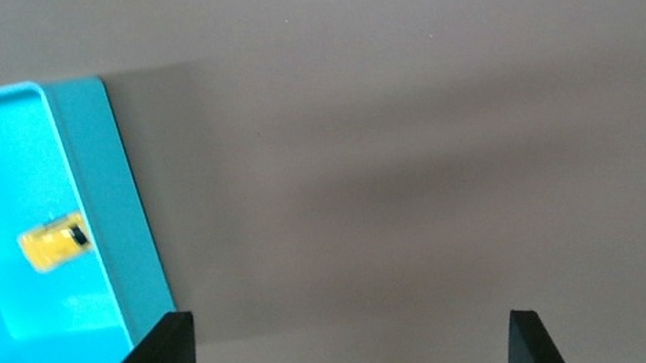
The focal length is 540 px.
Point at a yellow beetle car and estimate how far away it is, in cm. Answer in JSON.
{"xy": [57, 241], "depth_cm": 58.5}
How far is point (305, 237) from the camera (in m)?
0.596
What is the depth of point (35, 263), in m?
0.592
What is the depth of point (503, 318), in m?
0.604
